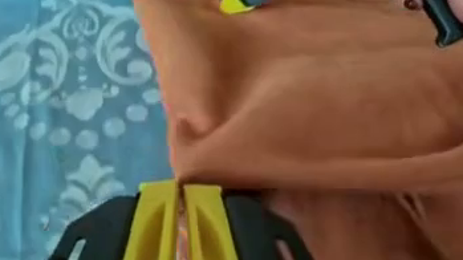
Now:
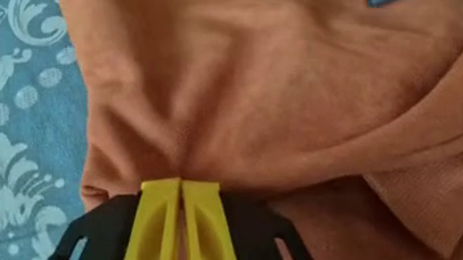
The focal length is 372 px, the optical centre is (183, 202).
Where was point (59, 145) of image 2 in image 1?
[145, 172]
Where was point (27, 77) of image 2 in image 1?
[115, 110]
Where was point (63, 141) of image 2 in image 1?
[149, 169]
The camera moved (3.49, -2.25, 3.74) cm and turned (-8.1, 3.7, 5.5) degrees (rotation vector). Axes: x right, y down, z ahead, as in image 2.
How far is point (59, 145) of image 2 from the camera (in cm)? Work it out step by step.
Match in image 1: (145, 172)
Lens distortion: too large to triangulate
Estimated depth ≈ 26.1 cm
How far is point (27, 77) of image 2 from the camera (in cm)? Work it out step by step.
Match in image 1: (115, 110)
Lens distortion: too large to triangulate
Estimated depth ≈ 29.1 cm
